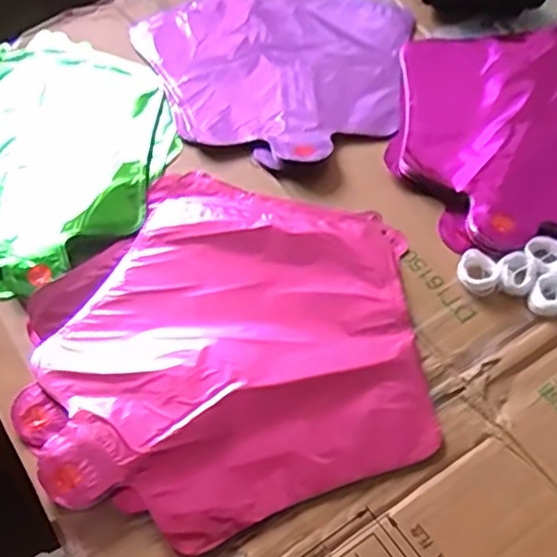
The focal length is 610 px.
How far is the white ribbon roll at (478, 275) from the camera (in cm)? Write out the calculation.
Endpoints: (477, 249), (477, 296)
Actual size ≈ 3.0 cm
Apparent size = 296 - 249 = 47 px
Distance = focal length · actual size / apparent size = 610 · 3.0 / 47 = 38.9 cm
